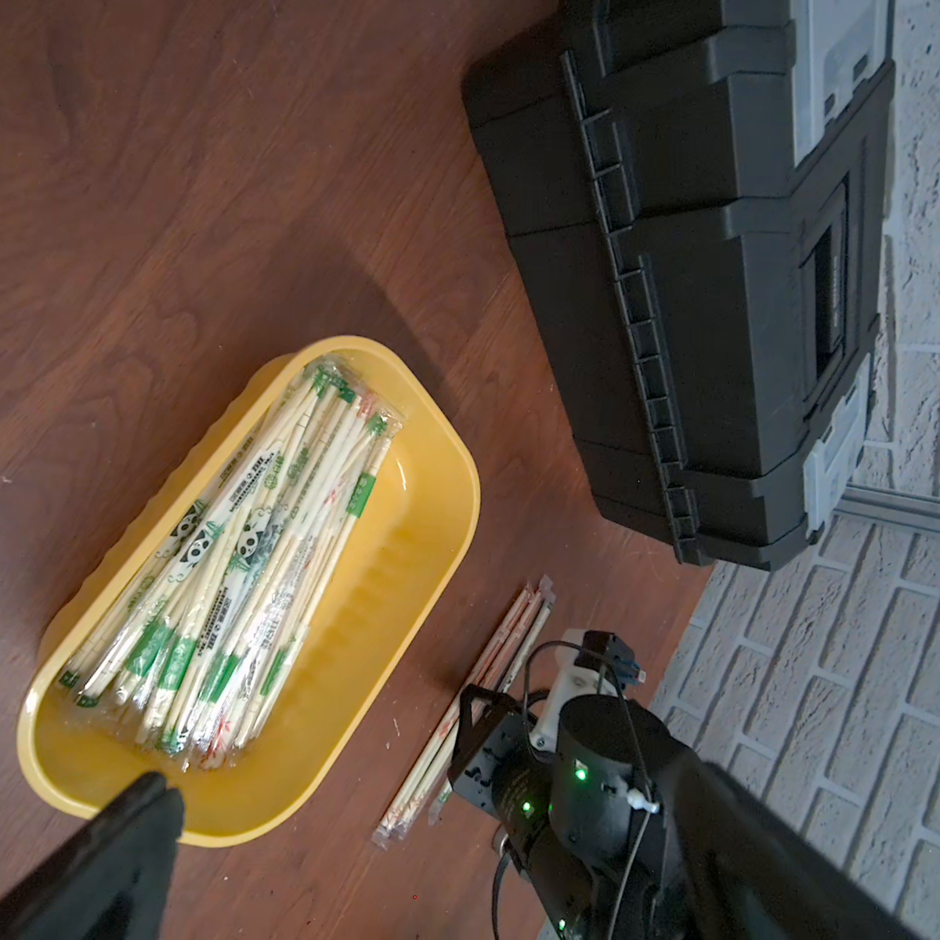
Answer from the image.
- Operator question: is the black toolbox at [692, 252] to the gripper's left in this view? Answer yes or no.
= No.
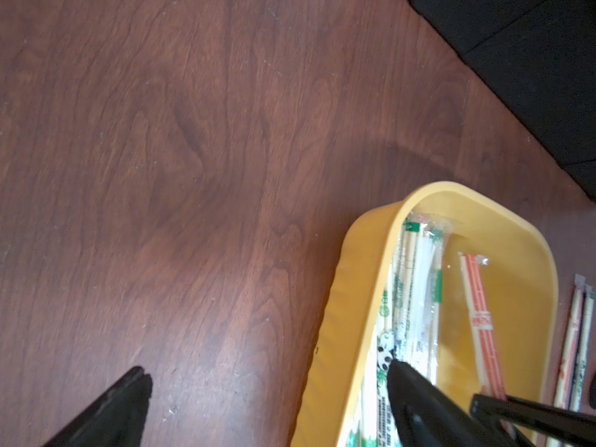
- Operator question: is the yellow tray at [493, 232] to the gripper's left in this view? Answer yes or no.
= No.
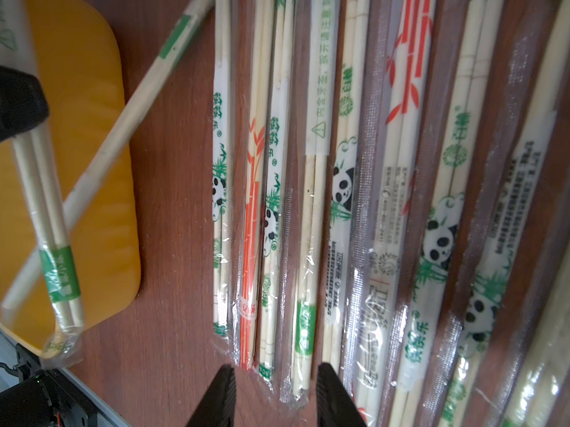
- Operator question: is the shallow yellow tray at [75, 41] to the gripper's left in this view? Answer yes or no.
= Yes.
